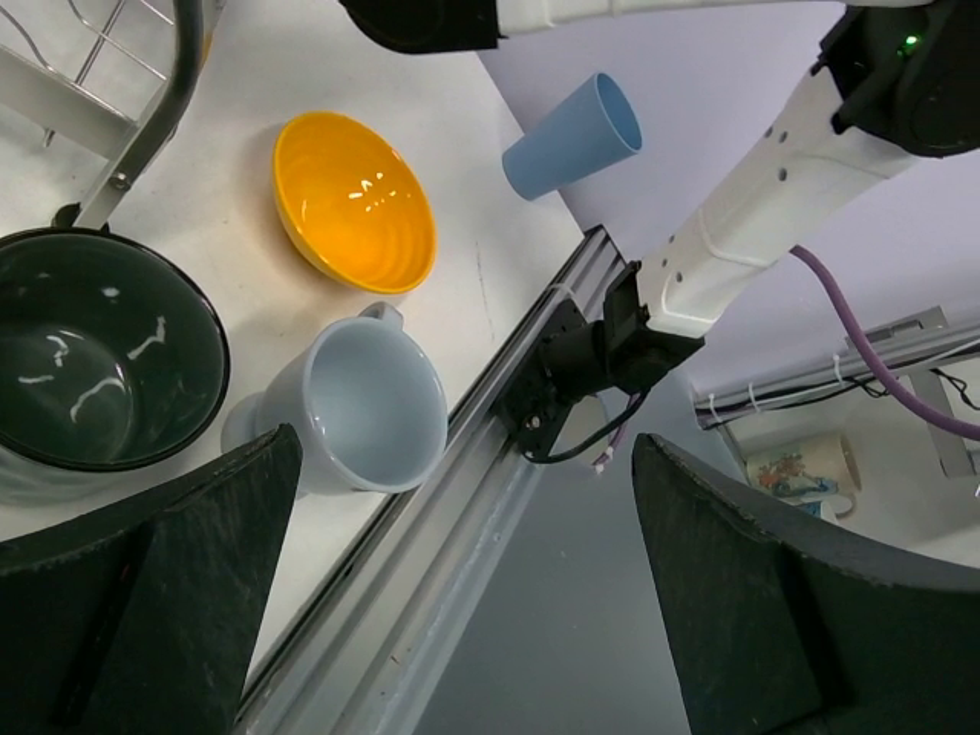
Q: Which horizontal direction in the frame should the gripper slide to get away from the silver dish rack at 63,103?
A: right
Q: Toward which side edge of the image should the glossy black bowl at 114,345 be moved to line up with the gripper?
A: right
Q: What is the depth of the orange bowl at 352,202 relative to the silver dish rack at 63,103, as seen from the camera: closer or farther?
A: farther
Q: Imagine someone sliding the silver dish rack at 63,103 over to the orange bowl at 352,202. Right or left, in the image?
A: right
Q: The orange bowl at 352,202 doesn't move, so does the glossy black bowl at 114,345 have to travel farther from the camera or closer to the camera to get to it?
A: farther
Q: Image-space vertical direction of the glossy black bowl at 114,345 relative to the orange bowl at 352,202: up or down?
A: down
